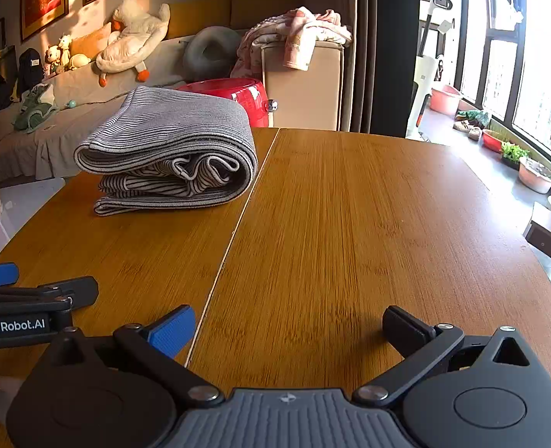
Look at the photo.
the spot at pixel 108,246 observed depth - 209 mm.
the spot at pixel 500,101 observed depth - 2113 mm.
the spot at pixel 87,59 observed depth - 1370 mm.
the spot at pixel 162,371 observed depth - 63 mm.
the spot at pixel 284,179 observed depth - 283 mm.
the spot at pixel 226,41 observed depth - 1172 mm.
the spot at pixel 399,288 camera distance - 167 mm.
